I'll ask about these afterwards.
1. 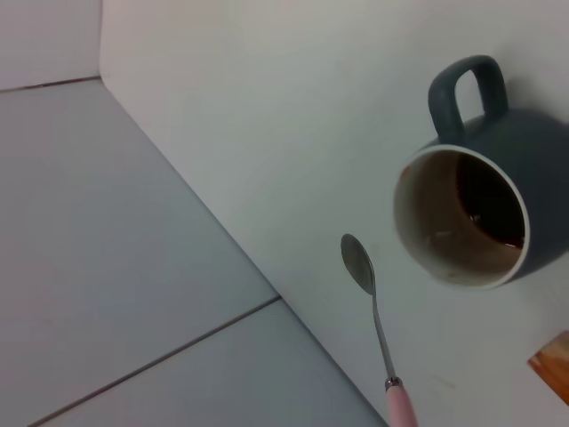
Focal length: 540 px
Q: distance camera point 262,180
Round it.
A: Point 262,180 sits about 0.53 metres away.
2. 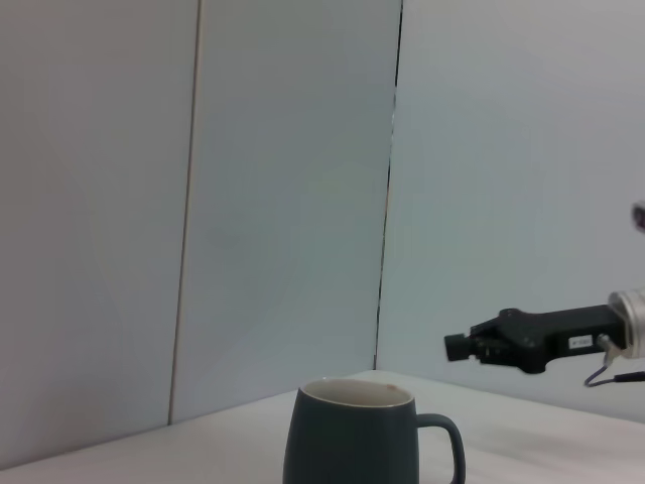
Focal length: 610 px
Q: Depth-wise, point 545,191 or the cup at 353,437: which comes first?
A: The cup at 353,437, by the look of it.
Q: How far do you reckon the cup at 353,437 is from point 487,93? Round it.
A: Somewhere around 0.62 metres.
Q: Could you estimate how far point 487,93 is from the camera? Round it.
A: Somewhere near 0.85 metres.
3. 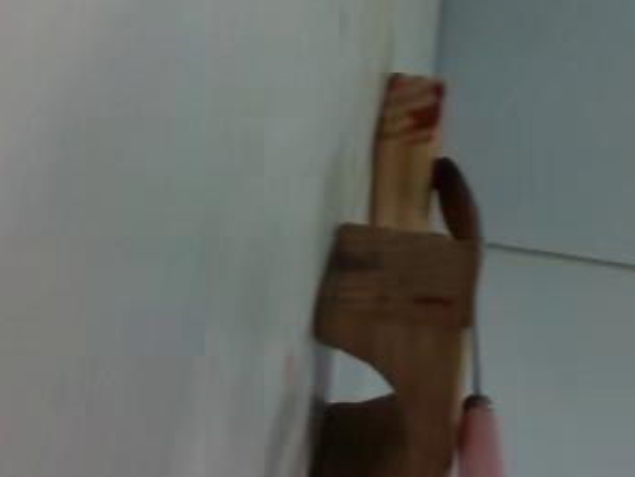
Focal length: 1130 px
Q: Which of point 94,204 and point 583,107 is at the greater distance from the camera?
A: Point 583,107, it's more distant.
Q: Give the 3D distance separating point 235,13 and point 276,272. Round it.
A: My estimate is 0.06 metres.
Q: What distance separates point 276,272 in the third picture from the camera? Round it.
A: Maybe 0.17 metres.
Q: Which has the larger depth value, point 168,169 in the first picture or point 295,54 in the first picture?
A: I think point 168,169 in the first picture.
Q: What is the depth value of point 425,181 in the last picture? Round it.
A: Close to 0.29 metres.
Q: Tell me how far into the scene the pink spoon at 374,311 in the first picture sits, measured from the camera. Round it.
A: Around 0.46 metres.
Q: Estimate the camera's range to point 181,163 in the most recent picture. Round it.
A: That's 0.11 metres.
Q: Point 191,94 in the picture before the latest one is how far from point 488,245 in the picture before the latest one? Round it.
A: About 0.46 metres apart.
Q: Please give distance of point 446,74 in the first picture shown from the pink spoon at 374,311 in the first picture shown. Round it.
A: It comes to 0.24 metres.
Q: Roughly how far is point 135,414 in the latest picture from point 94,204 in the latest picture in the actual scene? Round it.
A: Roughly 0.03 metres.
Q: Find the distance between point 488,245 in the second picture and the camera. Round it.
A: About 0.84 metres.
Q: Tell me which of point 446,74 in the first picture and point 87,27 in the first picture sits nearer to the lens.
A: Point 446,74 in the first picture is nearer the lens.
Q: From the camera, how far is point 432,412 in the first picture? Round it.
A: I'd estimate 0.45 metres.
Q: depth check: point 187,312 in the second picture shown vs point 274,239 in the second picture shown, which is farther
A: It's point 274,239 in the second picture shown.
